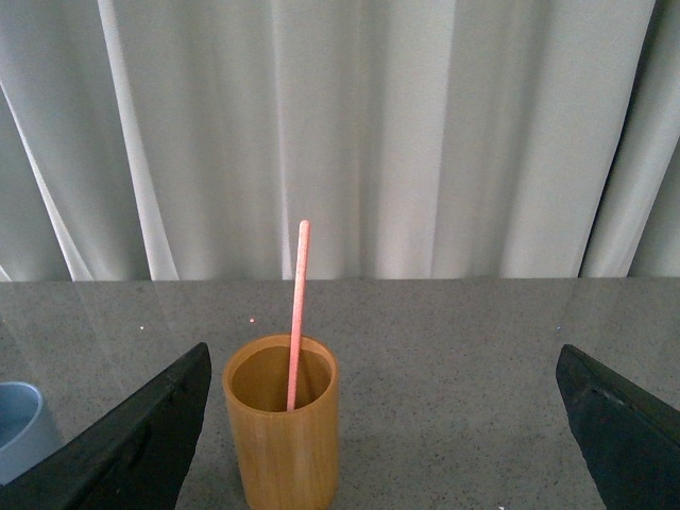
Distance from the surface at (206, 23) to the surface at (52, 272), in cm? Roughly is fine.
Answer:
I get 45 centimeters.
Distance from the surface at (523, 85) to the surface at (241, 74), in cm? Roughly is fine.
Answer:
I get 35 centimeters.
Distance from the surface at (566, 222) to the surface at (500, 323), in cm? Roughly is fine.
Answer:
I get 19 centimeters.
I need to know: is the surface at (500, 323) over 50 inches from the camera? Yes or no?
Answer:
No.
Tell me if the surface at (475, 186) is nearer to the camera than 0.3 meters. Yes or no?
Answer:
No.
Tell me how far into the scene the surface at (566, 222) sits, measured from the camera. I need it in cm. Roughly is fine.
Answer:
It's roughly 61 centimeters from the lens.
